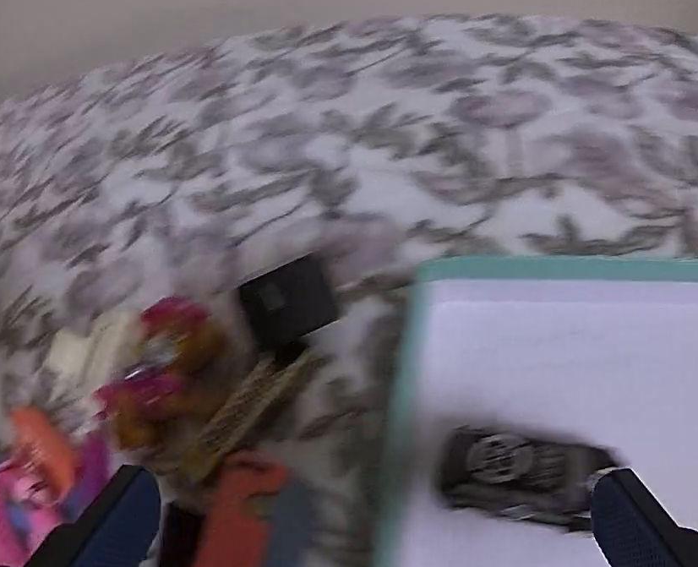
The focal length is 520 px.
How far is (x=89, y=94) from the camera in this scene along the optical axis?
51.2 cm

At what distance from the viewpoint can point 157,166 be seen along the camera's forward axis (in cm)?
36.6

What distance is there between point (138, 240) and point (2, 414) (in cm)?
14.5

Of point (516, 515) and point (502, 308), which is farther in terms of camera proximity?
point (502, 308)

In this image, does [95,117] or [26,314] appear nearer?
[26,314]

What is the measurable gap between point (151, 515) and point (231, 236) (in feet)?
0.724

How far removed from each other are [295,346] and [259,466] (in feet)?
0.182

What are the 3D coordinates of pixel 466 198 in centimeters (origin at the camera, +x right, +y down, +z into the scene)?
(6.4, -4.7, 27.8)

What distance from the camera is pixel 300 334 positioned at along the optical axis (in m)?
0.215

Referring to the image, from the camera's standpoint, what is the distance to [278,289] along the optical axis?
0.695ft

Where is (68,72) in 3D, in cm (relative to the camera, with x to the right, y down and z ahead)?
(-37.0, -28.3, 57.5)

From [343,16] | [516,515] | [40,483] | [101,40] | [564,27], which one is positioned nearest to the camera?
[516,515]

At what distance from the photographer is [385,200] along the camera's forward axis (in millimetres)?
291

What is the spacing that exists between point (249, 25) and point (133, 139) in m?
0.183

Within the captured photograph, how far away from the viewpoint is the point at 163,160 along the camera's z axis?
0.371 m

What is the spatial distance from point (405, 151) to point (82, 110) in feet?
1.247

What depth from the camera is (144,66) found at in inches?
20.12

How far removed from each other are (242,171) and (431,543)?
256mm

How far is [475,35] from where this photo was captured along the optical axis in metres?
0.392

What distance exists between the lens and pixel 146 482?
9.8cm

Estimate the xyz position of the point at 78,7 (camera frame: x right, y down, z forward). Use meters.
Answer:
(-0.329, -0.338, 0.504)

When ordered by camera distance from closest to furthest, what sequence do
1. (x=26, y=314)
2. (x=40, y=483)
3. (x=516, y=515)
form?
(x=516, y=515)
(x=40, y=483)
(x=26, y=314)

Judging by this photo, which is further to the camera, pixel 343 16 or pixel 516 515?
pixel 343 16
